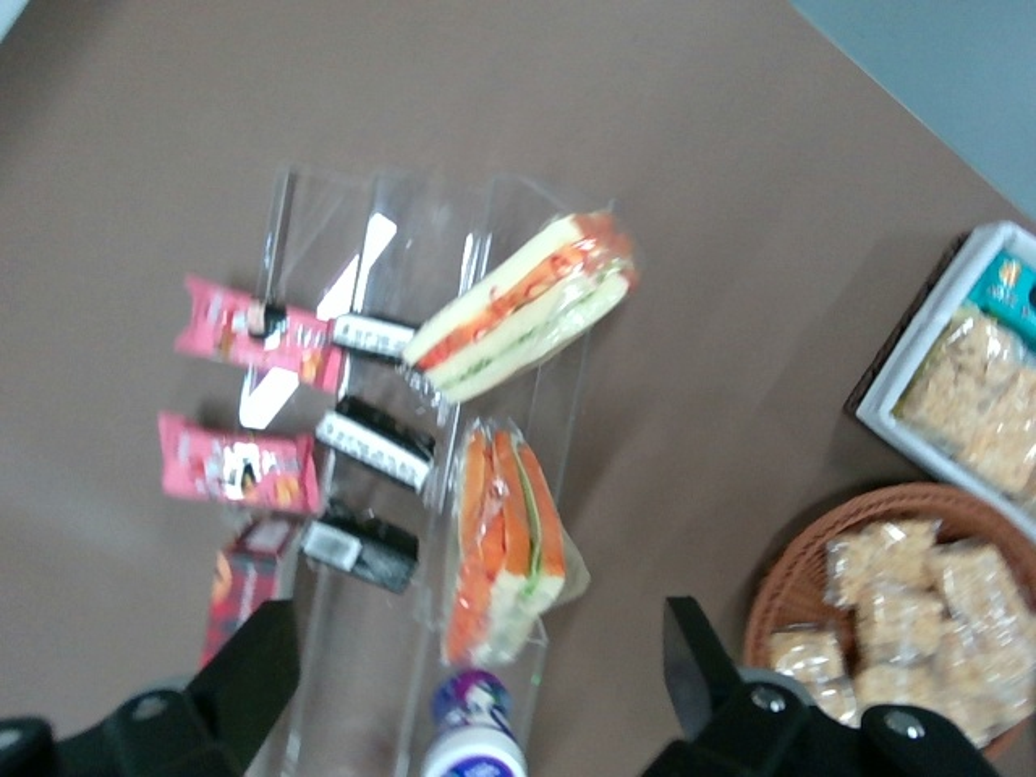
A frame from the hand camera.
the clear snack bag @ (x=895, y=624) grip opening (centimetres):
7.0
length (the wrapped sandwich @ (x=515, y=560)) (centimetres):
12.9
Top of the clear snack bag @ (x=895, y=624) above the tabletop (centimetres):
7.2
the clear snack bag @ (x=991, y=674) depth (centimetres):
52.8
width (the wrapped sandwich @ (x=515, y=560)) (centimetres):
5.9
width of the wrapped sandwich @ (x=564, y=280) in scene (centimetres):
5.2
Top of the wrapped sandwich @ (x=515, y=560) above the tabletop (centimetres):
25.9
